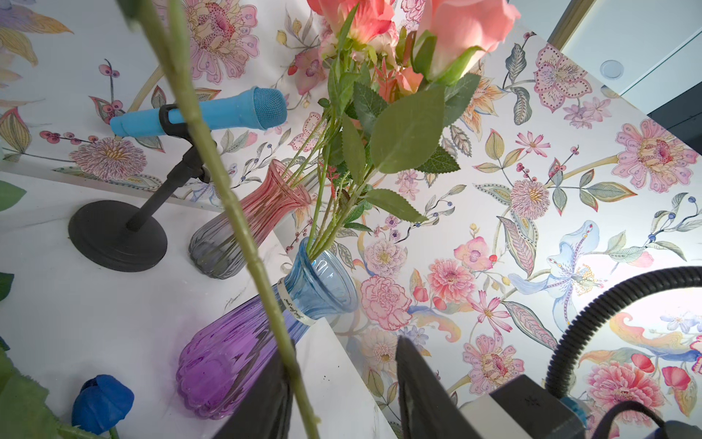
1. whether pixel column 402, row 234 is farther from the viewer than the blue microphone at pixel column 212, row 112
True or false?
true
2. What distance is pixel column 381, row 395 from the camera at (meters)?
0.690 meters
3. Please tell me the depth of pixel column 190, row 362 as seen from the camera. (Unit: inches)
11.3 inches
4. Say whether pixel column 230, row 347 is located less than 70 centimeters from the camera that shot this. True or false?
true
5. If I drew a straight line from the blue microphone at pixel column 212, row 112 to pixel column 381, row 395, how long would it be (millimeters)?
756 millimeters
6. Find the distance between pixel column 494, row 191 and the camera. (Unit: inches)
26.6 inches
